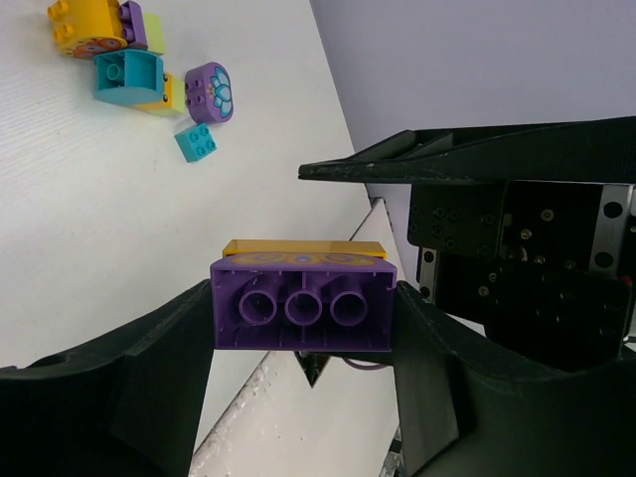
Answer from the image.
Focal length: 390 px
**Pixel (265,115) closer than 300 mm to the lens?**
no

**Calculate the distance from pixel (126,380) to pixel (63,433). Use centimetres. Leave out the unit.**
1.7

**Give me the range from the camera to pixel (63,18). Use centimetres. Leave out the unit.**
28.9

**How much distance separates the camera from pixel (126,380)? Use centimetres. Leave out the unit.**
7.6

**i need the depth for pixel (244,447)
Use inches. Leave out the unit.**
20.0

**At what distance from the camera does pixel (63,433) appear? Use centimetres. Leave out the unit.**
6.0

